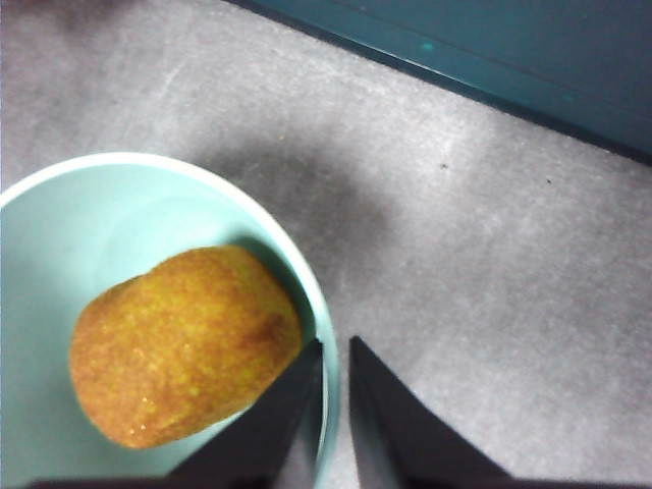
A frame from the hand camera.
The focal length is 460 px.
Please tell me whether the yellow-brown fruit at (184, 341) or the dark flat tray at (509, 42) is farther from the camera.
Answer: dark flat tray
Please tell me whether pixel (288, 436) or the teal-green bowl at (61, 234) is farther from the camera.
Answer: teal-green bowl at (61, 234)
Please tell me whether pixel (453, 458) or pixel (104, 332) is farther from the camera.
Answer: pixel (104, 332)
Please report the distance between the lens and pixel (61, 346). (Unit: cm)
Answer: 15.0
i need the depth for pixel (231, 262)
(Unit: cm)
Answer: 13.5
